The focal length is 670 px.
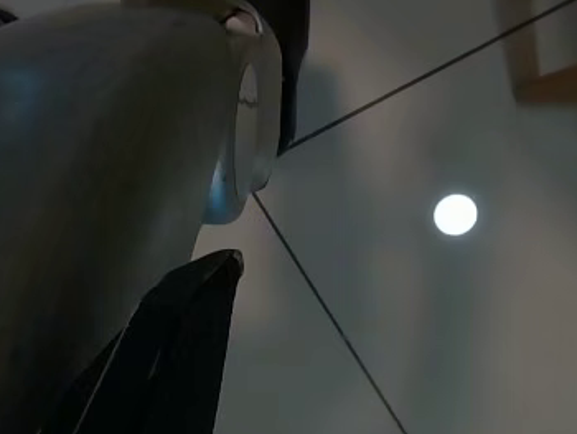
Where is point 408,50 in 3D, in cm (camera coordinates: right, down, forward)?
(11.0, -15.4, 60.2)

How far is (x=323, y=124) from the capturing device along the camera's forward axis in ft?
2.09

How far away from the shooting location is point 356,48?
605mm

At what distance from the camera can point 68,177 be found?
0.12 meters

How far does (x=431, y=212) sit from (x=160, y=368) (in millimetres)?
615

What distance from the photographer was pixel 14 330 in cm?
10.0

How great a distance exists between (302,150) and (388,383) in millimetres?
295

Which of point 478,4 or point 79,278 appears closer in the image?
point 79,278

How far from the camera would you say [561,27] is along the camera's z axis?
1.938ft

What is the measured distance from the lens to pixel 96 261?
0.383 ft

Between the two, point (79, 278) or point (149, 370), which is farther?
point (79, 278)

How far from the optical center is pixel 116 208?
0.12 m

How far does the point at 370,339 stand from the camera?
73.9cm

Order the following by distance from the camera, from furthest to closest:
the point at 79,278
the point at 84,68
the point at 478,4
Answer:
the point at 478,4, the point at 84,68, the point at 79,278

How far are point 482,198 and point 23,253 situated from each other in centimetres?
60.8

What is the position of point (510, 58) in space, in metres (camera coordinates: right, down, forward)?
(0.210, -0.151, 0.607)

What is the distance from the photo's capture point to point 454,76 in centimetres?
61.5

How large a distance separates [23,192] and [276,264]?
59.5 cm

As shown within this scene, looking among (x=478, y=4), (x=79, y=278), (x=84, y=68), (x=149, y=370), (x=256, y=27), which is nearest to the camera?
(x=149, y=370)

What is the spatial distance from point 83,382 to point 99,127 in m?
0.06

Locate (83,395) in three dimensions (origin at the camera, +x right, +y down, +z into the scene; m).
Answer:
(-0.022, 0.019, 0.078)

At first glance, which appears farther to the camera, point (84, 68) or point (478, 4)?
point (478, 4)
